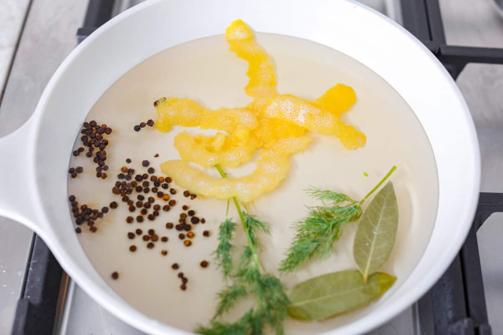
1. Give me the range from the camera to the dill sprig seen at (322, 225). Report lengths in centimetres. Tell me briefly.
The depth is 44.9 centimeters.
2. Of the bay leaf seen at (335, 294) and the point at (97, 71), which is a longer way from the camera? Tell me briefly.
I'd go with the point at (97, 71).
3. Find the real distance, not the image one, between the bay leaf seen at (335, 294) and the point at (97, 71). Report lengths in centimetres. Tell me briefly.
I get 22.4 centimeters.
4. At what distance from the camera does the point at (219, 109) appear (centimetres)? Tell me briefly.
The camera is 50.9 centimeters from the point at (219, 109).
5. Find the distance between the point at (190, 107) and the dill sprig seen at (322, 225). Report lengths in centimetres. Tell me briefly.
Approximately 12.8 centimeters.
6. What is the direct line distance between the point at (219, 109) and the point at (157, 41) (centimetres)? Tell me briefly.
It comes to 7.2 centimeters.
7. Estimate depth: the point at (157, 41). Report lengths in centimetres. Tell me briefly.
It's about 53.2 centimeters away.
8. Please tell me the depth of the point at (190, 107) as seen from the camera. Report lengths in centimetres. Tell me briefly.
50.7 centimeters or so.
